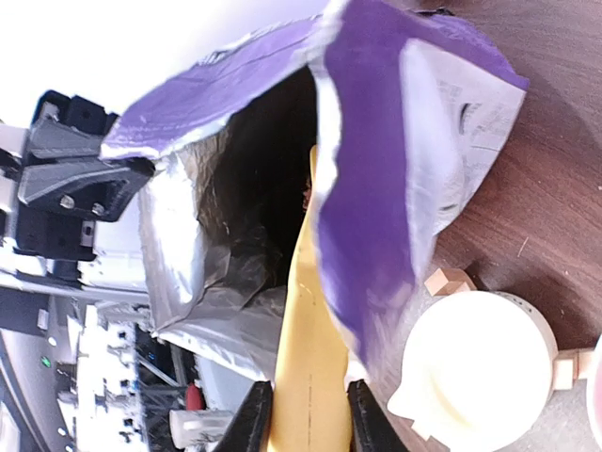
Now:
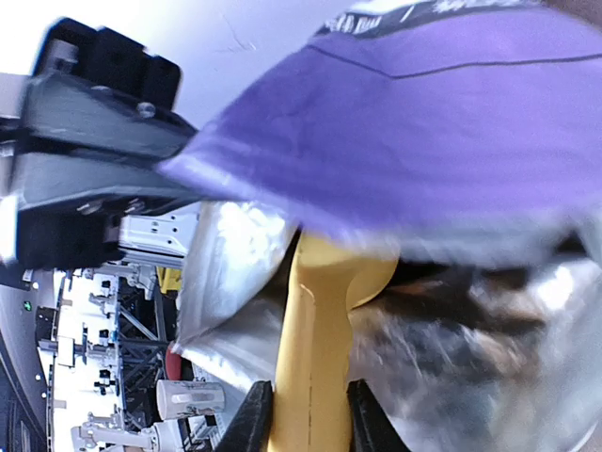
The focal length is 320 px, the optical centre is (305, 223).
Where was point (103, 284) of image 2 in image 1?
[120, 336]
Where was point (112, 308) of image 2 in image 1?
[130, 357]
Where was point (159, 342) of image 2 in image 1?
[180, 387]
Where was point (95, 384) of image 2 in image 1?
[120, 434]
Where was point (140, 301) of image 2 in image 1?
[157, 350]
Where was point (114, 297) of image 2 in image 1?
[132, 347]
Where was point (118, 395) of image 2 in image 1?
[142, 441]
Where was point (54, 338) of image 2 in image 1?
[73, 390]
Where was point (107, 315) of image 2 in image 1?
[126, 365]
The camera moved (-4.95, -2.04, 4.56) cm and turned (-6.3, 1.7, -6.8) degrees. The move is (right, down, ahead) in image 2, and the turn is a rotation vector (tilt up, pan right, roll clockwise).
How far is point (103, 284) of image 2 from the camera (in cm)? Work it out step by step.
Same point in image 1: (120, 336)
Lens distortion: too large to triangulate
Depth: about 342.5 cm
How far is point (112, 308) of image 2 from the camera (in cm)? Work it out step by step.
Same point in image 1: (130, 357)
Lens distortion: too large to triangulate
Depth: about 315.4 cm
